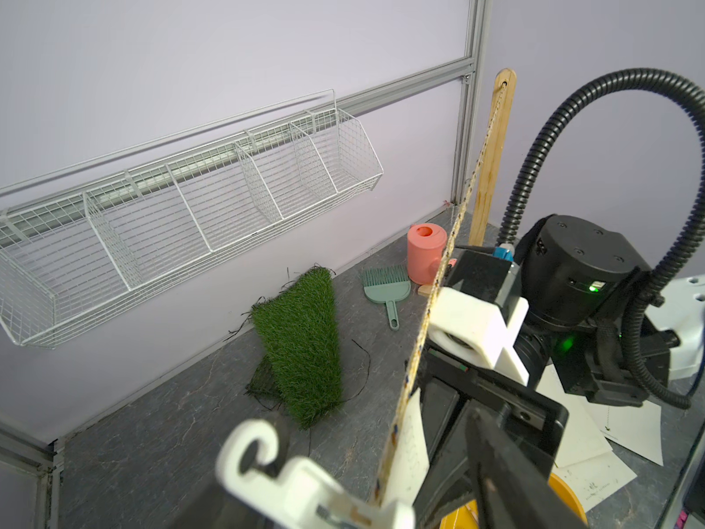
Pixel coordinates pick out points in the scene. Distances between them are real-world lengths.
Measured point to point, pixel (431, 250) and pixel (309, 60) are 433 mm apart.
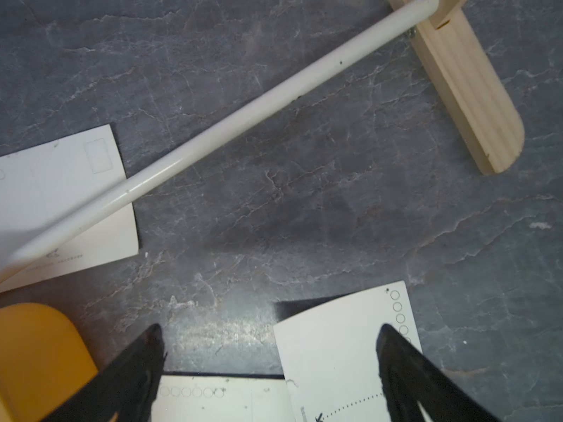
Measured point to point, pixel (524, 49) and pixel (269, 51) are 181 mm apart.
